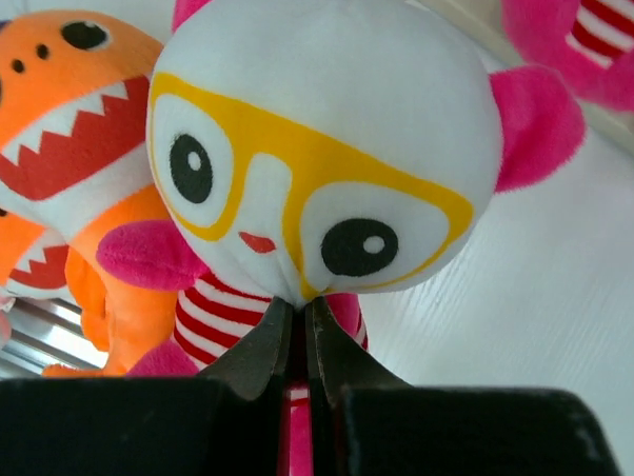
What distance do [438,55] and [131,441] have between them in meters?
0.10

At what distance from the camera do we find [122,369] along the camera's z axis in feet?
0.63

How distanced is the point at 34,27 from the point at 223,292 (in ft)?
0.51

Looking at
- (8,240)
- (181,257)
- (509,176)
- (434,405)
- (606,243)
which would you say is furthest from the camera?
(606,243)

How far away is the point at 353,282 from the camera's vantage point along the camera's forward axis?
121 millimetres

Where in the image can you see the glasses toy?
[322,143]

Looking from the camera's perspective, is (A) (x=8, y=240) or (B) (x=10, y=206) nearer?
(B) (x=10, y=206)

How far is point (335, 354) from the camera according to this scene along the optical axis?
88 mm

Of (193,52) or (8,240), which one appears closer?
(193,52)

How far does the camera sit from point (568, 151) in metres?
0.12

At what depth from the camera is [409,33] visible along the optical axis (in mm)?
102

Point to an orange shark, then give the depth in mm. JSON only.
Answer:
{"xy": [64, 123], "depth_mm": 181}

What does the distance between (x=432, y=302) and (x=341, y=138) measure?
0.841 ft

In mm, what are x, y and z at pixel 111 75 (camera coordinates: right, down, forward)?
(-95, -75, 188)

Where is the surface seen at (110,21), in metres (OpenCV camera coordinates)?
(-0.105, -0.109, 0.206)

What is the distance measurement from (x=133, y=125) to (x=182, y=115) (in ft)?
0.29

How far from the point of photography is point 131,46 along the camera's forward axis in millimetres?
202

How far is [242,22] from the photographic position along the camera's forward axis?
0.11 m

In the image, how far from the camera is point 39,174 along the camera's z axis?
18.6cm
